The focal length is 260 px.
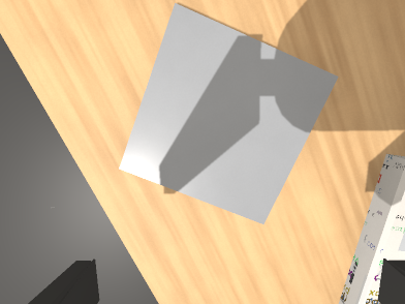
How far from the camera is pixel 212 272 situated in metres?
0.164

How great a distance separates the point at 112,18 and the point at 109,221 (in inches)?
4.53

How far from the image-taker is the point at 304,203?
0.504 feet

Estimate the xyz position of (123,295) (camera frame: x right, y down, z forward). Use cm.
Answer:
(-5.3, 9.8, 17.2)

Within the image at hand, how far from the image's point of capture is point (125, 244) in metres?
0.162

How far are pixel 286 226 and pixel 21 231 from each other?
0.168 metres

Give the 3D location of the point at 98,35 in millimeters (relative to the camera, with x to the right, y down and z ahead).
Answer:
(-54, -60, 139)

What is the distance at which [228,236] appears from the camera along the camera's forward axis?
0.521 ft

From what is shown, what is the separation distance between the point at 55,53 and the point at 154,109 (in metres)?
0.059

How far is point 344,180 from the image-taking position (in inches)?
5.91

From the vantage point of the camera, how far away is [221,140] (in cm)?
14.4

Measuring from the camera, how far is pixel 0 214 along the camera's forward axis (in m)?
0.163

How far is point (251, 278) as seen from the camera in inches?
6.47

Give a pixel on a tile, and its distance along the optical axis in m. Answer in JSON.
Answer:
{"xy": [223, 116], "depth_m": 0.142}

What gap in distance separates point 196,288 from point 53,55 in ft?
0.533
